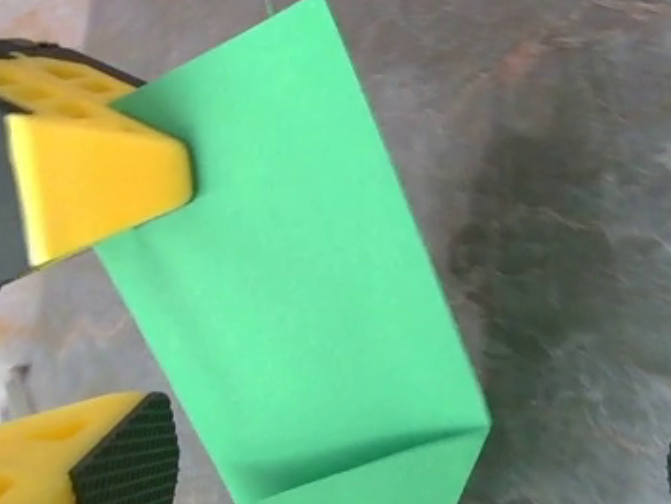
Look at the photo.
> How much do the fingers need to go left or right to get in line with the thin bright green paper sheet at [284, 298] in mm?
32 left
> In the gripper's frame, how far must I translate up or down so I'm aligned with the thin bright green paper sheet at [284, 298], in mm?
36 down
